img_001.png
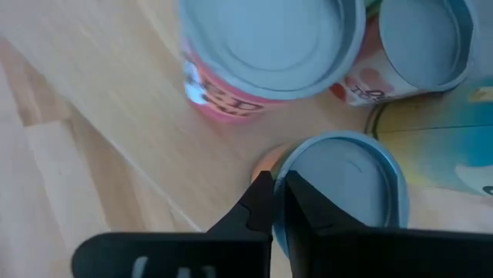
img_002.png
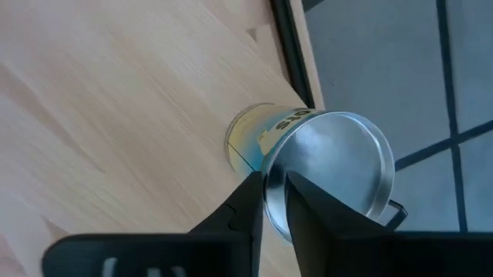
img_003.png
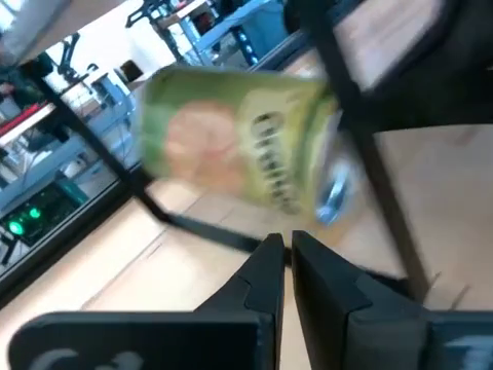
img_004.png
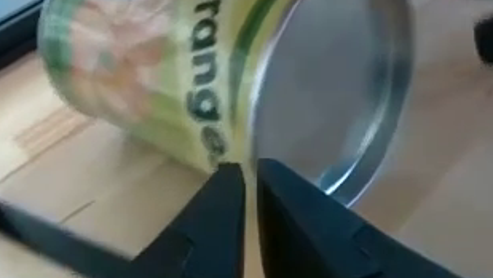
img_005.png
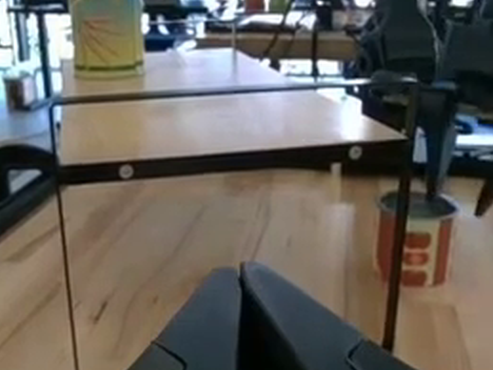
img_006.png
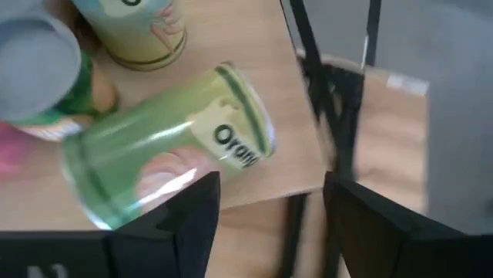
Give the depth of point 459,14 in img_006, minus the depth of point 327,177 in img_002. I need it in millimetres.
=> 1034 mm
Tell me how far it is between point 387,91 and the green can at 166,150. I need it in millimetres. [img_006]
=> 378 mm
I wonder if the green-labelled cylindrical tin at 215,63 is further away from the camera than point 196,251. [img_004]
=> yes
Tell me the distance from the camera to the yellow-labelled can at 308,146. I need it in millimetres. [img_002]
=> 112 mm
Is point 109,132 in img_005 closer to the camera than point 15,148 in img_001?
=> no
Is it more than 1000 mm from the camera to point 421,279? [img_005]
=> no
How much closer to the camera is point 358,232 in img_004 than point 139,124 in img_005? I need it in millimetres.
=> 317 mm
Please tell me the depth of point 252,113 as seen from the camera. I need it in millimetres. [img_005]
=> 421 mm
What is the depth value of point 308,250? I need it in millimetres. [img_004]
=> 72 mm
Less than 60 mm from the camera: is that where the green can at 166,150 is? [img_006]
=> no
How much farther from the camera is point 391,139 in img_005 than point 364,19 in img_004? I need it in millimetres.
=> 224 mm
